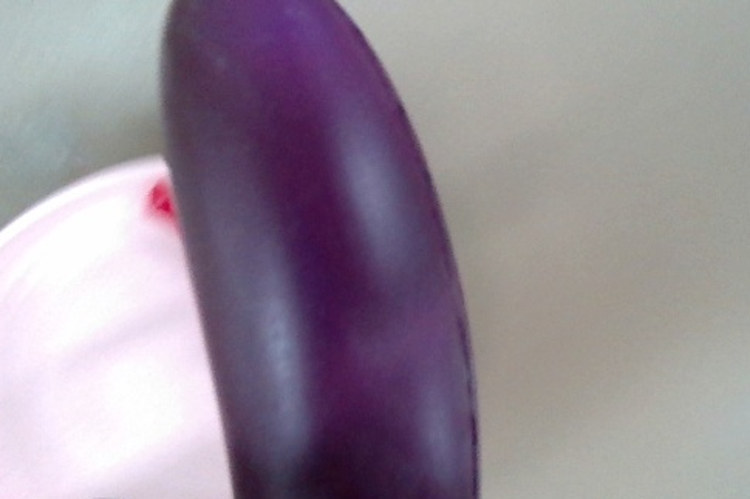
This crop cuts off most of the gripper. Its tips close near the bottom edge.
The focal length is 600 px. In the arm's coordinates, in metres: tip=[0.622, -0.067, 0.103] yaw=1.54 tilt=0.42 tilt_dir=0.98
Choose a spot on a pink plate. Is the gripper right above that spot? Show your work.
Pink plate: at (62, 390)
Where the gripper would land: (301, 328)
Gap right in the picture ≈ -0.093 m
Gap up in the picture ≈ -0.007 m
Picture right, in the arm's axes = (cos(yaw), sin(yaw)) = (cos(1.54), sin(1.54)) = (0.031, 1.000)
Picture up, in the arm's axes = (-sin(yaw), cos(yaw)) = (-1.000, 0.031)
Move = gap right · picture right + gap up · picture up = -0.093 · (0.031, 1.000) + (-0.007) · (-1.000, 0.031) = (0.004, -0.093) m
New position = tip + move = (0.622, -0.067) + (0.004, -0.093) = (0.626, -0.160) m
Distance to move = √(0.004² + (-0.093)²) = 0.093 m
Lined up (within 0.02 m)? 0.093 ≥ 0.02, so no
